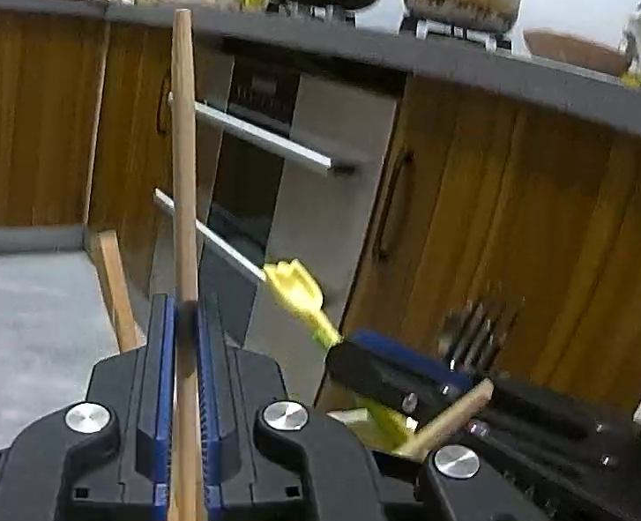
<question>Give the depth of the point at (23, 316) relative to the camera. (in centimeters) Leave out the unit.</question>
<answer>120.2</answer>
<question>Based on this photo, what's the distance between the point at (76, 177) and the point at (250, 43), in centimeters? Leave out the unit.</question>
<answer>86.2</answer>
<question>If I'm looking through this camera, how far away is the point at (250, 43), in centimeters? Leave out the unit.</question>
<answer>88.4</answer>
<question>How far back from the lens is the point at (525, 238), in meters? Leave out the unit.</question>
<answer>0.564</answer>
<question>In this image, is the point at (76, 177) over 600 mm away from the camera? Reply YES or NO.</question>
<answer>YES.</answer>
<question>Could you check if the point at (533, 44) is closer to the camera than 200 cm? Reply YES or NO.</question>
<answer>YES.</answer>
